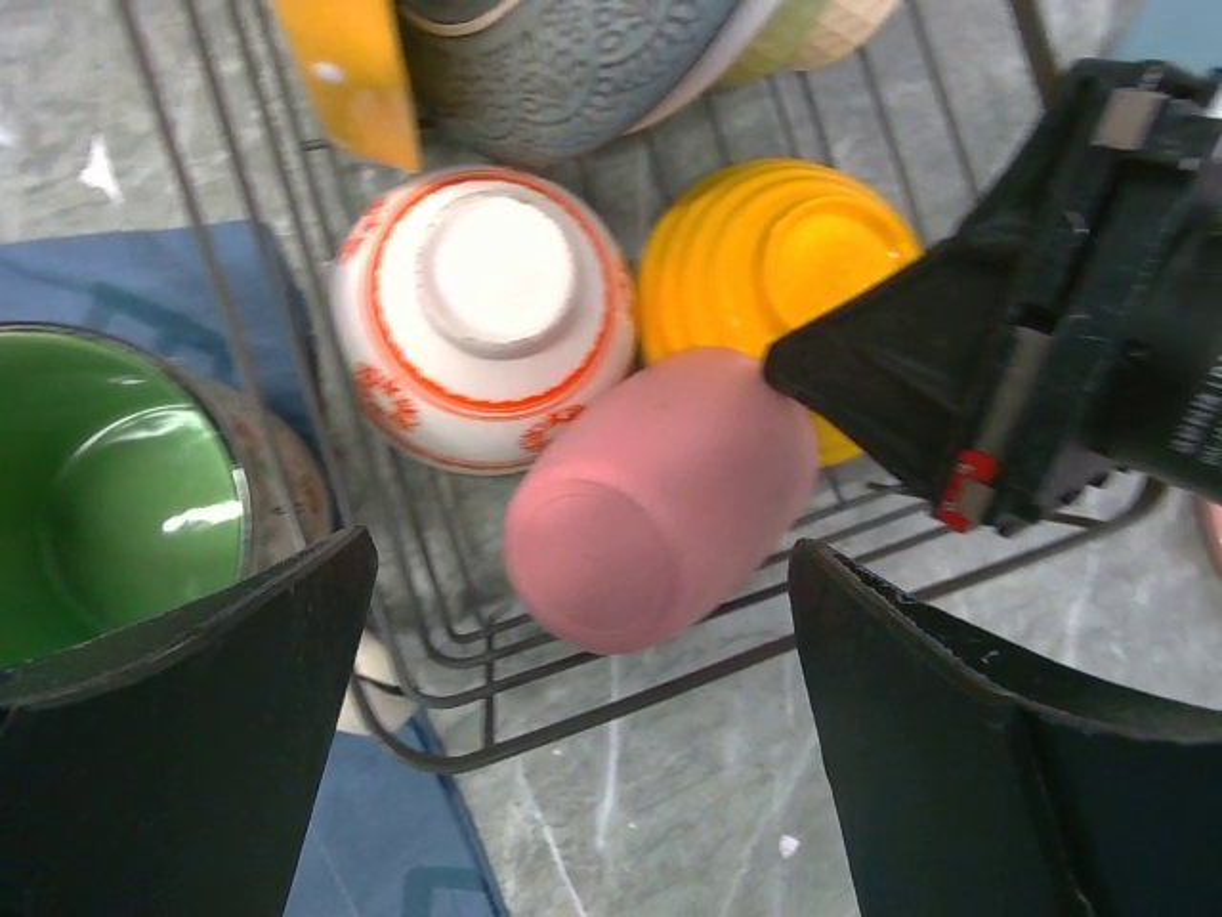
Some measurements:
Query: Write the position of the green-lined mug relative to the camera as x, y, z, in inches, using the axes x right, y up, z backward.
Result: (-6.6, -0.5, -10.5)
Query: Identify the pink cup and give its position relative to the camera as x, y, z in inches, using the axes x right, y up, z backward.
Result: (0.4, -0.5, -7.4)
